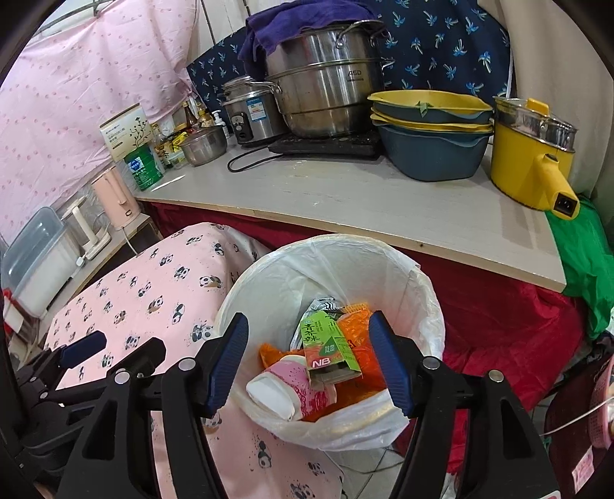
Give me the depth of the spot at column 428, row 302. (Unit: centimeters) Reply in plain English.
The depth of the spot at column 428, row 302 is 21 centimeters.
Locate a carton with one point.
column 326, row 346
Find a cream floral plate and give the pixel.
This photo doesn't show any cream floral plate.
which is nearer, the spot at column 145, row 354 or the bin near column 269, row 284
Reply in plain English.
Of the spot at column 145, row 354 and the bin near column 269, row 284, the camera is closer to the spot at column 145, row 354.
